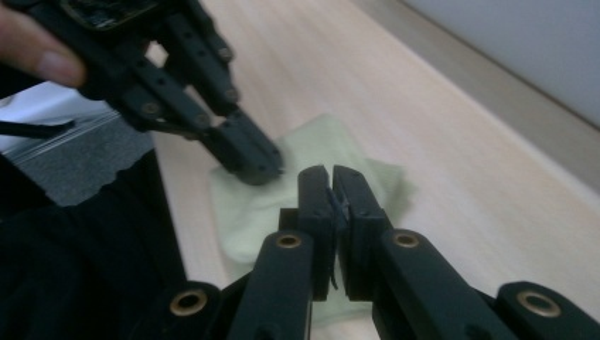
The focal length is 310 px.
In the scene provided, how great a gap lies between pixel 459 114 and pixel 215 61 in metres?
0.144

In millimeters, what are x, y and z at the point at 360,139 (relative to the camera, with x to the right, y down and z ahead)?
(37, -19, 188)

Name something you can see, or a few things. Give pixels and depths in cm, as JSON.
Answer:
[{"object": "cloth", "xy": [333, 139], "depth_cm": 19.0}]

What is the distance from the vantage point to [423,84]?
204 millimetres

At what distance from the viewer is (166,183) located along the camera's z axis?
0.635 feet

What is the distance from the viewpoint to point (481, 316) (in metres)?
0.047

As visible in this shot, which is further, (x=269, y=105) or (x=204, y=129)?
(x=269, y=105)

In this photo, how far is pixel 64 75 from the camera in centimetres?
11.6

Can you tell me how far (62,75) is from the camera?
11.6 centimetres

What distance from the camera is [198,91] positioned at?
0.159 meters

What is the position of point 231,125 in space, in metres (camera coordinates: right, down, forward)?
(-0.032, -0.021, 0.145)

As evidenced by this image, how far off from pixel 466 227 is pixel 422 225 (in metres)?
0.020

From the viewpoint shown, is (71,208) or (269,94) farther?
(71,208)

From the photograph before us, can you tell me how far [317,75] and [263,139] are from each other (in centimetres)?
9.1

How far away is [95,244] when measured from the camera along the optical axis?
271 mm

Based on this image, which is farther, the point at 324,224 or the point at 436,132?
the point at 436,132

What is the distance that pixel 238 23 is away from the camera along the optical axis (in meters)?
0.280

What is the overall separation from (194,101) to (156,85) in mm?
17
